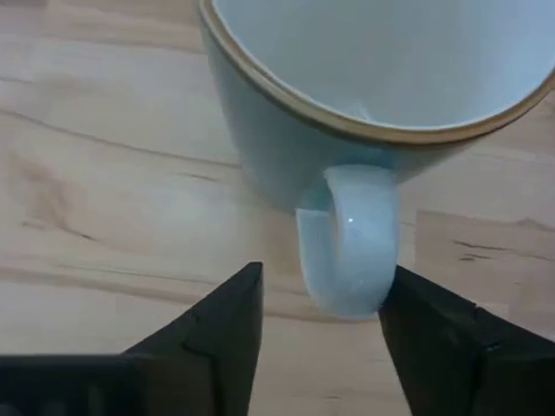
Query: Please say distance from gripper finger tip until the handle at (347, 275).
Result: About 25 millimetres.
